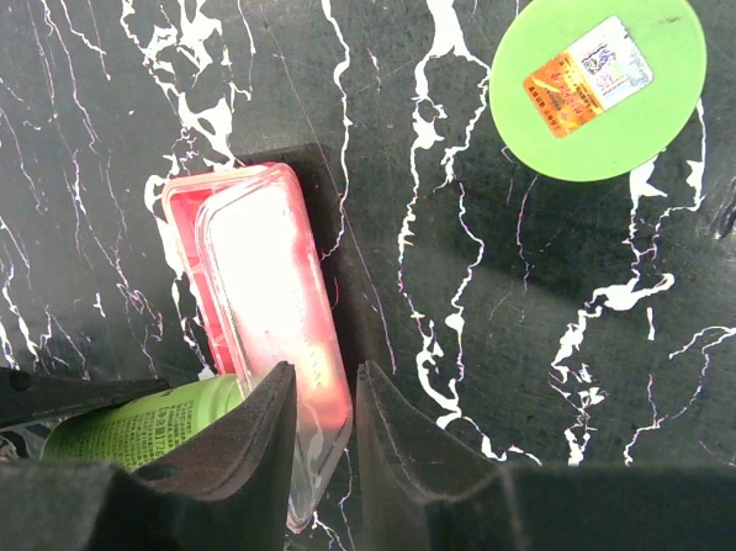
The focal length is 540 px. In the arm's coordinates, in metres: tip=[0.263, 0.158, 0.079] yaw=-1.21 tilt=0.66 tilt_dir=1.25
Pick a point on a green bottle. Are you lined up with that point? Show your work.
Green bottle: at (128, 434)
Going straight down, the gripper lands at: (416, 281)
Error right in the image ~ -0.087 m
Error up in the image ~ -0.059 m
Image right, in the arm's axes = (cos(yaw), sin(yaw)) = (cos(-1.21), sin(-1.21)) = (0.353, -0.936)
Image up, in the arm's axes = (-sin(yaw), cos(yaw)) = (0.936, 0.353)
Move = error right * image right + error up * image up = -0.087 * (0.353, -0.936) + (-0.059) * (0.936, 0.353) = (-0.086, 0.061) m
Goal = tip + move = (0.263, 0.158) + (-0.086, 0.061) = (0.177, 0.219) m
Length of the move = sqrt((-0.086)**2 + 0.061**2) = 0.105 m
Lined up (within 0.02 m)? 0.105 >= 0.02, so no
